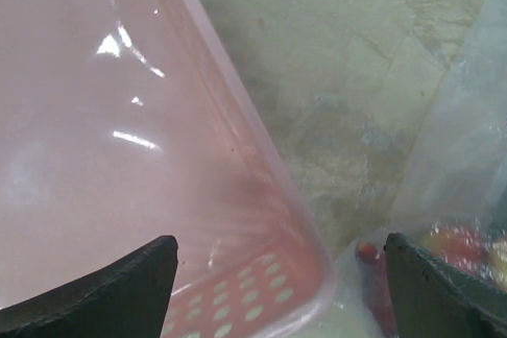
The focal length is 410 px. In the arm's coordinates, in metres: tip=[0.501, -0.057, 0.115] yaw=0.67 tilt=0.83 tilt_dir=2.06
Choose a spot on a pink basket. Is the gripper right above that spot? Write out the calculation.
Pink basket: at (113, 116)
Where the gripper would land: (257, 213)
Error right in the image ≈ -0.079 m
Error up in the image ≈ 0.055 m
Image right, in the arm's axes = (cos(yaw), sin(yaw)) = (cos(0.67), sin(0.67)) = (0.784, 0.621)
Image up, in the arm's axes = (-sin(yaw), cos(yaw)) = (-0.621, 0.784)
Move = error right · image right + error up · image up = -0.079 · (0.784, 0.621) + 0.055 · (-0.621, 0.784) = (-0.096, -0.006) m
New position = tip + move = (0.501, -0.057) + (-0.096, -0.006) = (0.405, -0.063) m
Length of the move = √((-0.096)² + (-0.006)²) = 0.096 m
Lined up (within 0.02 m)? 0.096 ≥ 0.02, so no
